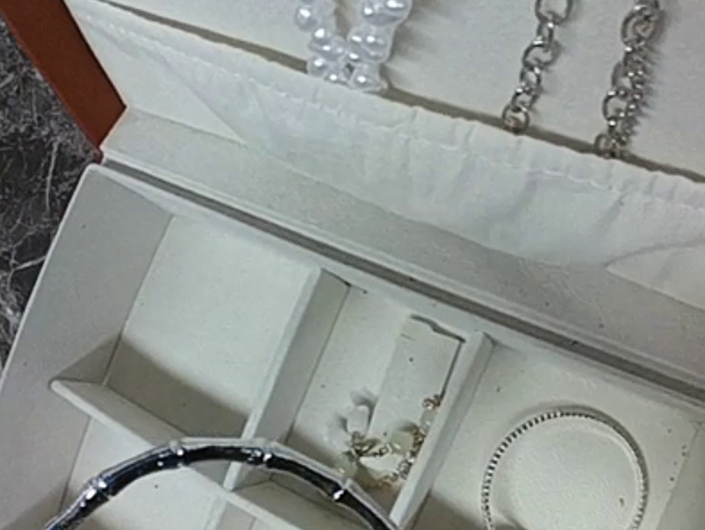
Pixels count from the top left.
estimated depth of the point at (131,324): 24 cm
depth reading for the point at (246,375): 23 cm
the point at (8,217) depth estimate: 28 cm
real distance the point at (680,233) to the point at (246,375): 16 cm
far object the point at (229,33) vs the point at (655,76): The point at (229,33)
